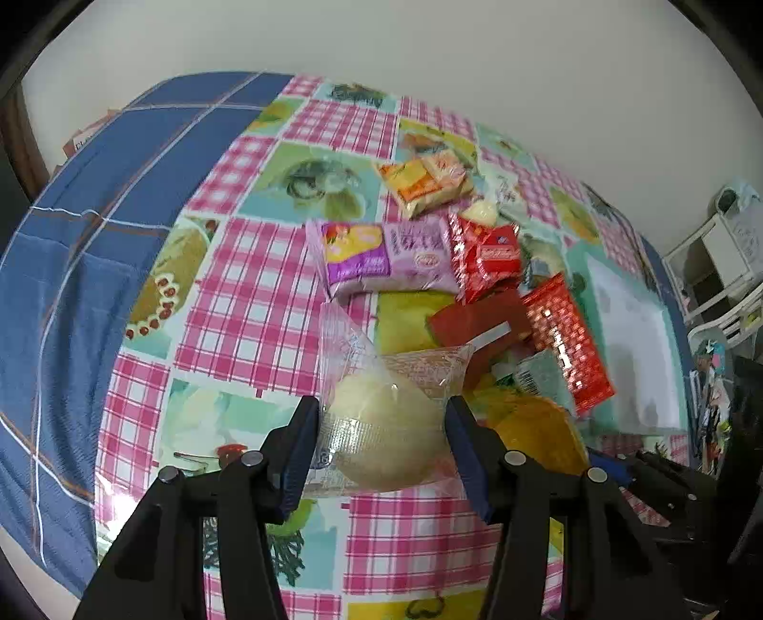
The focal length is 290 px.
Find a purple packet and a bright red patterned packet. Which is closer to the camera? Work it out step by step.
Purple packet: at (358, 257), depth ~ 17.8 cm
Bright red patterned packet: at (554, 317), depth ~ 22.1 cm
Depths: 17.8 < 22.1
Answer: purple packet
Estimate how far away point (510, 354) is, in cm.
22.3
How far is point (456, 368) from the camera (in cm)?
12.6
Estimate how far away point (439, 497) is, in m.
0.163
